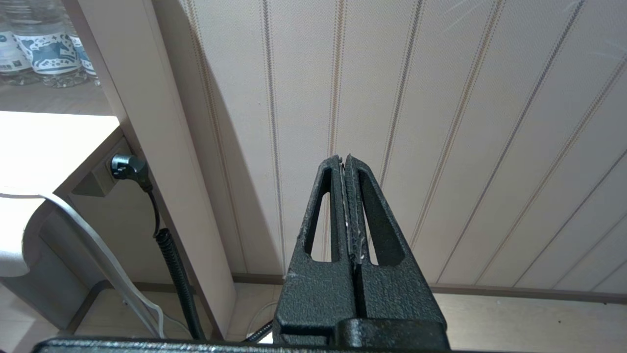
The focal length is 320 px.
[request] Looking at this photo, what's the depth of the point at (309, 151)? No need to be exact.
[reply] 28 in or so.
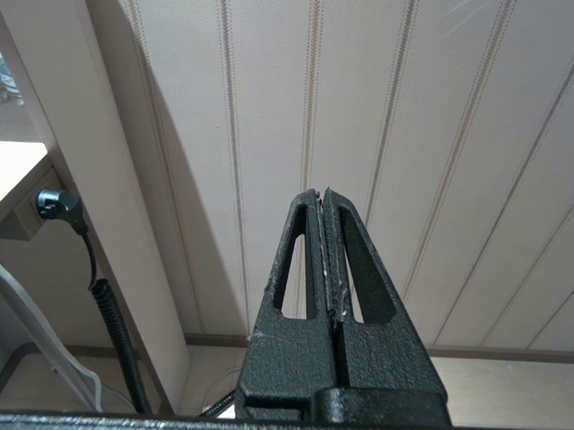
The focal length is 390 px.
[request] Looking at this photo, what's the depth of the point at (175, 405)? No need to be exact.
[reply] 35 in or so.
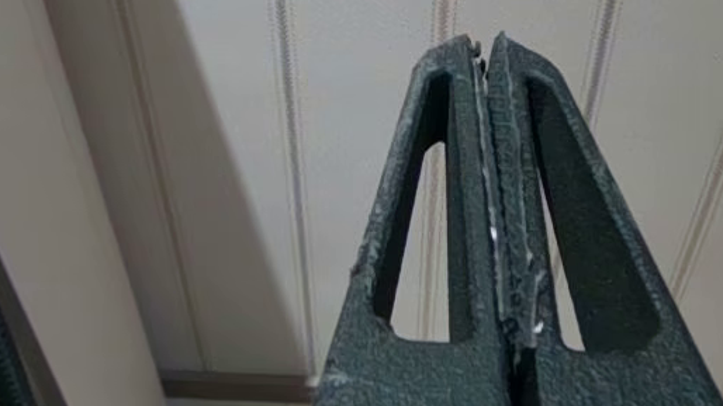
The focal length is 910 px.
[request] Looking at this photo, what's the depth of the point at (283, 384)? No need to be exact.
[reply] 42 in or so.
